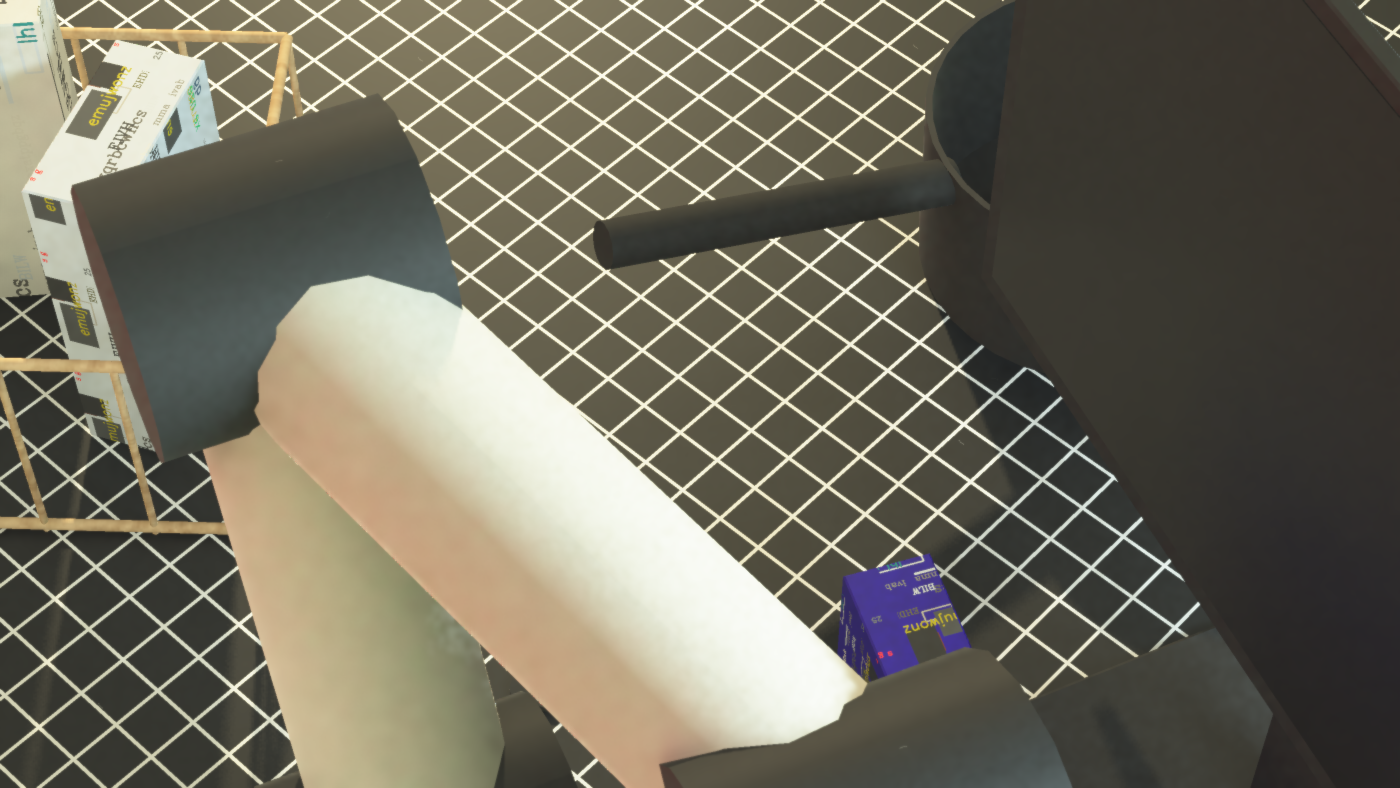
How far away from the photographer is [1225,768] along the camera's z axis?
3.838ft

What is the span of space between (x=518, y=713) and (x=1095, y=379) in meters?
0.291

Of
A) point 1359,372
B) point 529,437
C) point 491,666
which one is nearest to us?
point 529,437

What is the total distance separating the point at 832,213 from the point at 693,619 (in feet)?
1.488

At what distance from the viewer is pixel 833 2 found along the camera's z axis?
1.461m

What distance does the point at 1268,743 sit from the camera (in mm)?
1116

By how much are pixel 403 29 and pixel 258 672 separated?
1.286ft

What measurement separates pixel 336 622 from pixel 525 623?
0.362 feet

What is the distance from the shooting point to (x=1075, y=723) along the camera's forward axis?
1183 millimetres

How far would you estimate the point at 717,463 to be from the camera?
127.9 centimetres

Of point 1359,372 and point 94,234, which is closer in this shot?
point 94,234

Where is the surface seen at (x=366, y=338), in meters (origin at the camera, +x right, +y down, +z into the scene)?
(-0.101, -0.017, 0.850)

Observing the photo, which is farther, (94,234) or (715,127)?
(715,127)

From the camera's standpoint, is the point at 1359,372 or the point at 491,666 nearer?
the point at 1359,372

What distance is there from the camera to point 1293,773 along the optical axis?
110.3cm

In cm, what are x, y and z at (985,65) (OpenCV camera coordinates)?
(13.7, -15.8, 134.8)

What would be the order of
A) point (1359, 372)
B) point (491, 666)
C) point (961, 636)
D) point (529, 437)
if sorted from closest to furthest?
point (529, 437) → point (1359, 372) → point (961, 636) → point (491, 666)

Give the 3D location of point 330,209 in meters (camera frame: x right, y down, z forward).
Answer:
(-0.113, -0.057, 0.861)

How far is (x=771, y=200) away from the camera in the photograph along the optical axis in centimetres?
122.9

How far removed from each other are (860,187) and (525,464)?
0.443 metres

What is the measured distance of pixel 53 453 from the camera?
128.2 centimetres

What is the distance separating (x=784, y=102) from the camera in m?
1.417

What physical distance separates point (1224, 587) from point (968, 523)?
0.645 feet
